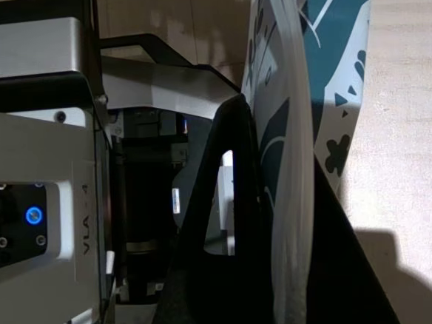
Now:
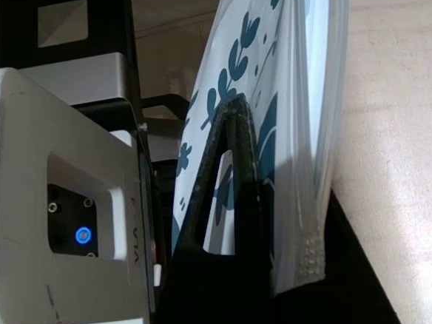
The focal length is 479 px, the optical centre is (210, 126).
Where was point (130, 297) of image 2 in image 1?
[78, 292]
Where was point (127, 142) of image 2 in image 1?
[80, 123]
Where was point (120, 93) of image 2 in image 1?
[74, 66]
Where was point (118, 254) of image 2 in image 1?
[64, 252]
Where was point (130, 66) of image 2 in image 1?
[88, 31]
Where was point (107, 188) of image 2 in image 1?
[53, 181]
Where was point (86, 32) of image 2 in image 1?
out of view
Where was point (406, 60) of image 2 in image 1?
[384, 97]
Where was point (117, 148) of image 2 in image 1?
[65, 136]
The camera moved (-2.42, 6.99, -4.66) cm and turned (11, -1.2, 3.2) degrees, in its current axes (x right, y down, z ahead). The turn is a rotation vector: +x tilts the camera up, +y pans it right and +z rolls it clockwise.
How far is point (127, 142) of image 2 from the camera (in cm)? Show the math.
In image 1: (80, 123)
Lens distortion: small
Corrected for the turn = (80, 123) rotated by (-11, 1.2, -3.2) degrees = (91, 223)
Parallax in y = 223 - 142 = 81 px
Pixels from centre = 223 - 126 = 97 px
Depth = (focal length · move down - pixels from centre · move ahead) / parallax = (479 · 6.99 - 97 · (-4.66)) / 81 = (3348.21 - (-452.02)) / 81 = 3800.23 / 81 = 46.9 cm
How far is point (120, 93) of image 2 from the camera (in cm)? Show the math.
In image 1: (74, 66)
Lens distortion: small
Corrected for the turn = (74, 66) rotated by (-11, 1.2, -3.2) degrees = (85, 166)
Parallax in y = 166 - 93 = 73 px
Pixels from centre = 166 - 126 = 40 px
Depth = (focal length · move down - pixels from centre · move ahead) / parallax = (479 · 6.99 - 40 · (-4.66)) / 73 = (3348.21 - (-186.4)) / 73 = 3534.61 / 73 = 48.4 cm
